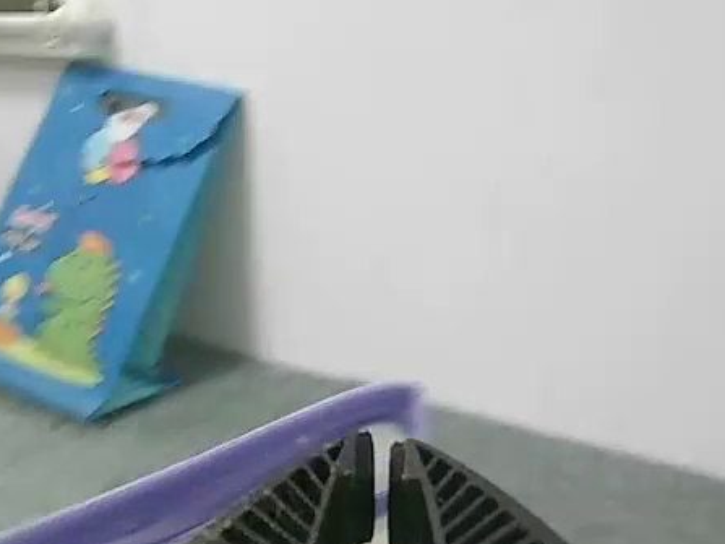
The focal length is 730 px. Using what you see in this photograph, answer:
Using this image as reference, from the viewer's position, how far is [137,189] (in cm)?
60.0

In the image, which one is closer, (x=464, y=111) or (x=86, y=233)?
(x=464, y=111)

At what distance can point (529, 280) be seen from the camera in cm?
50.5

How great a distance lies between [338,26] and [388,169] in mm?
106

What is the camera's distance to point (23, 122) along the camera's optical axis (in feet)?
2.460

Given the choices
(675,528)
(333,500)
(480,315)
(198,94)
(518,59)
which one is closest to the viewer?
(333,500)

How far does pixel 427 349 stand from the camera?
0.565 m

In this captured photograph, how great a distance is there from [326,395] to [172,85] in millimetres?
280

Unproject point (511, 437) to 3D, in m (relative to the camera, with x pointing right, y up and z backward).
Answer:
(0.108, -0.120, -0.518)

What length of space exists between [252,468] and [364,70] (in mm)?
419

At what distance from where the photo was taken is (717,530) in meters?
0.414

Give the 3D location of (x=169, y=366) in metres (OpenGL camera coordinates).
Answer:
(-0.163, -0.081, -0.642)

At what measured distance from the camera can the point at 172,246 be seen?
56.7 centimetres

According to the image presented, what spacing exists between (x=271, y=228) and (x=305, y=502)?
514 mm

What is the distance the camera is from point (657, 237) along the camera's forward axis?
17.79 inches

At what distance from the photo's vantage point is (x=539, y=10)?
1.508 ft

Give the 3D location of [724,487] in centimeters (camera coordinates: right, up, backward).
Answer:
(23.6, -14.1, -45.3)

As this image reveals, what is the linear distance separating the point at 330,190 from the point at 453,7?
16.5cm

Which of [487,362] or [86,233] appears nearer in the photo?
[487,362]

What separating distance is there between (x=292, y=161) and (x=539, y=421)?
0.907 feet

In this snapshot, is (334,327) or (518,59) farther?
(334,327)

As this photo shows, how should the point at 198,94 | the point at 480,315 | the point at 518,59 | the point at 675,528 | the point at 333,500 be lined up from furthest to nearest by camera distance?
the point at 198,94, the point at 480,315, the point at 518,59, the point at 675,528, the point at 333,500

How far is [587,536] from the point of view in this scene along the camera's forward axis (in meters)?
0.413
